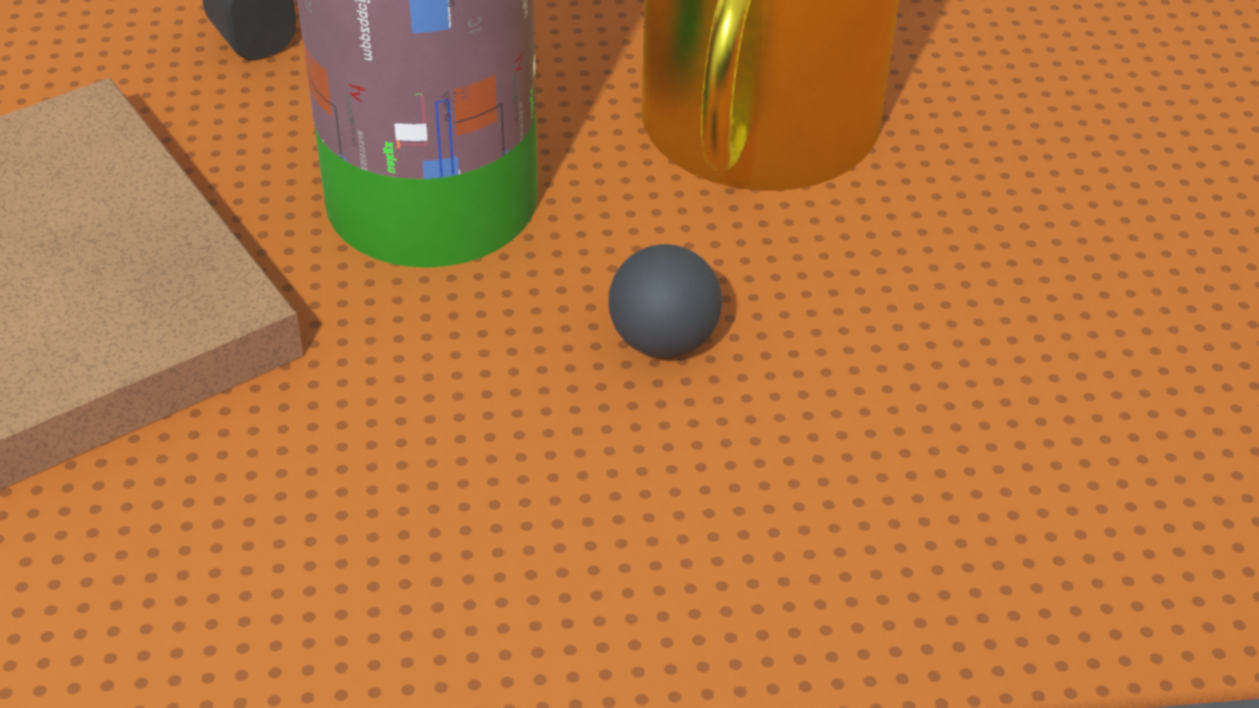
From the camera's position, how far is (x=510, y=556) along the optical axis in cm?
55.0

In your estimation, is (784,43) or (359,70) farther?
(784,43)

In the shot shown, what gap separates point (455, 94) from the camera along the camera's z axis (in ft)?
1.926

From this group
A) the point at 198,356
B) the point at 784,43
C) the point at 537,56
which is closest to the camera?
the point at 198,356

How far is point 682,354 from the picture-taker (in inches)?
23.51

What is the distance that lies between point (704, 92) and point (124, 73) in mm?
246

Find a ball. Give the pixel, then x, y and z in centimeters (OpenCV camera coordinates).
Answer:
[665, 301], at (1.1, -1.7, 58.2)

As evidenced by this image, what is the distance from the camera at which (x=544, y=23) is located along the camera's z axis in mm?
738

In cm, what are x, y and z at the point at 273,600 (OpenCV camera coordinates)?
(-10.3, 7.1, 53.8)

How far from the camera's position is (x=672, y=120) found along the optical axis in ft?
2.185

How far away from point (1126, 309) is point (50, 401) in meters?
0.352

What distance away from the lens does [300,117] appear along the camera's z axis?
0.693 meters

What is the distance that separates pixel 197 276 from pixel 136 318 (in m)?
0.025

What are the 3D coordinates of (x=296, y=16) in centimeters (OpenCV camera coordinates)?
(-13.3, -13.5, 73.8)

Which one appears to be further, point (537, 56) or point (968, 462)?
point (537, 56)

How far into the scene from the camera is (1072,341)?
2.026 ft

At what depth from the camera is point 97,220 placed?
61.9cm

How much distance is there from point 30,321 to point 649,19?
23.4cm
